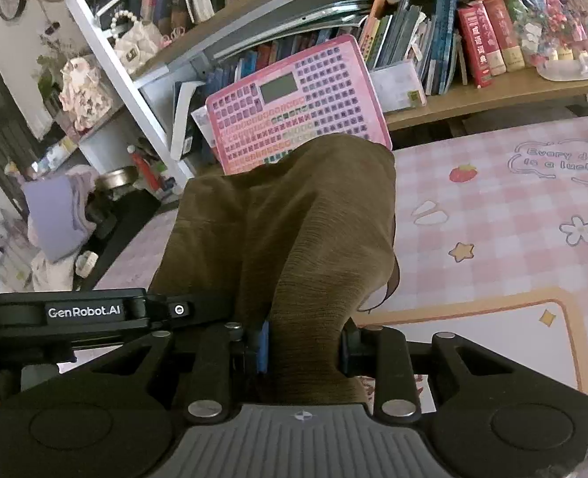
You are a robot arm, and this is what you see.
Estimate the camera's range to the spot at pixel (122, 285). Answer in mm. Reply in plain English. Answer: The spot at pixel (122, 285) has a depth from the camera of 591 millimeters.
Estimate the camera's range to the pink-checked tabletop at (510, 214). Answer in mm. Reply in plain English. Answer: The pink-checked tabletop at (510, 214) has a depth from the camera of 285 millimeters.
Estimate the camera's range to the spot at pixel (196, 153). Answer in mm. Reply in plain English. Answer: The spot at pixel (196, 153) has a depth from the camera of 731 millimeters.
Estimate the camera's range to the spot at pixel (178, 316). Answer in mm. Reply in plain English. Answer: The spot at pixel (178, 316) has a depth from the camera of 141 millimeters.
